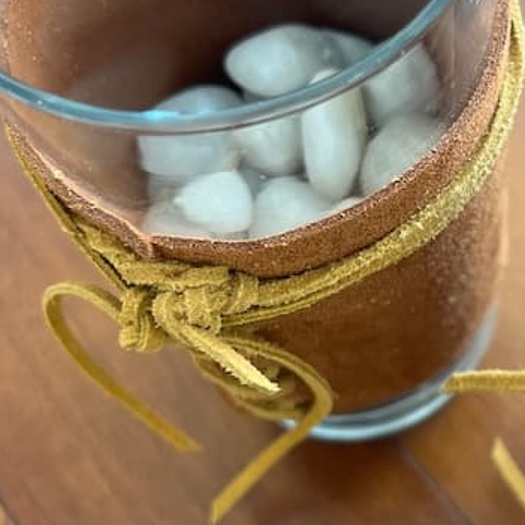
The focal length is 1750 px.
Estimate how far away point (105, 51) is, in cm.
34.9
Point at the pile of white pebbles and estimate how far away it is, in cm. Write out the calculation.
Location: (290, 144)
Edges: (150, 195), (437, 78)
Size in the image = √((437 − 150)² + (195 − 78)²) = 310 px
Physical size ≈ 5.6 cm
Distance = focal length × physical size ÷ size in the image = 1750 × 5.6 ÷ 310 = 31.6 cm
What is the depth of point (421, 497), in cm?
39.3
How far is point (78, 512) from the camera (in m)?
0.391
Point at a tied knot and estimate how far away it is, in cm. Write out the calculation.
Location: (180, 304)
Edges: (120, 316), (258, 289)
Size in the image = √((258 − 120)² + (316 − 289)²) = 141 px
Physical size ≈ 2.5 cm
Distance = focal length × physical size ÷ size in the image = 1750 × 2.5 ÷ 141 = 31.0 cm
